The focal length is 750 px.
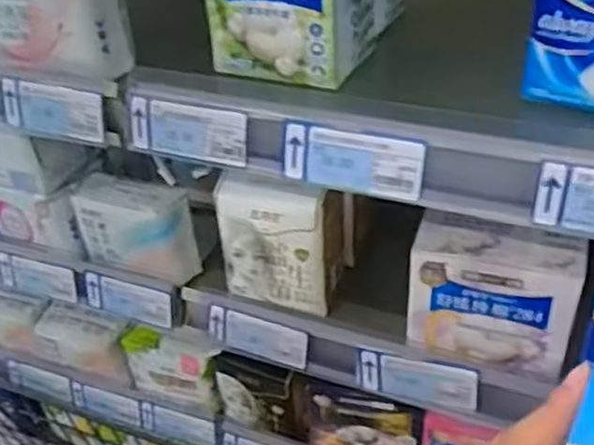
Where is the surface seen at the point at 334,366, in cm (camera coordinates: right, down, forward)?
(3.2, 12.2, 63.2)

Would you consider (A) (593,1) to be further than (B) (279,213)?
No

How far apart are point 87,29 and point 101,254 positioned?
0.230m

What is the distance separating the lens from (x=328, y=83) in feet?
1.755

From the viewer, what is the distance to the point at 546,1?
1.514ft

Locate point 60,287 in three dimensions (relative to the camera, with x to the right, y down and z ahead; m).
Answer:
(-0.232, 0.064, 0.724)

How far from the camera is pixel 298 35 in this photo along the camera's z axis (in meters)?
0.521

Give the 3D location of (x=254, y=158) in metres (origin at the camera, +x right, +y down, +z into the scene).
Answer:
(-0.030, -0.044, 0.519)

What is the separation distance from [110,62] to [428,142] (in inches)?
10.11

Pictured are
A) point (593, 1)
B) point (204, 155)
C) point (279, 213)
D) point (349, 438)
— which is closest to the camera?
point (593, 1)

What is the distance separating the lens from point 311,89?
556 mm

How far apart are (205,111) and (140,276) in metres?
0.221

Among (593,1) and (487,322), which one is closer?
(593,1)

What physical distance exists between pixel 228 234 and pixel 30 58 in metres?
0.206

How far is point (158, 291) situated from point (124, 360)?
18.5 cm

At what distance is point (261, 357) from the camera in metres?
0.662

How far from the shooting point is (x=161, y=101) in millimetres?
534

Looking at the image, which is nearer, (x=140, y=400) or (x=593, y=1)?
(x=593, y=1)

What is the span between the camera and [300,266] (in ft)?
2.016

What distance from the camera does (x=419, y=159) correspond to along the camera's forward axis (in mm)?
465

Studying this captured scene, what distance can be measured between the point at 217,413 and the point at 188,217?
248 millimetres

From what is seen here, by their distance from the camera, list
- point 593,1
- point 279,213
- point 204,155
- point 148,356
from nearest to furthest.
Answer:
1. point 593,1
2. point 204,155
3. point 279,213
4. point 148,356

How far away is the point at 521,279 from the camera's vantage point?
518mm
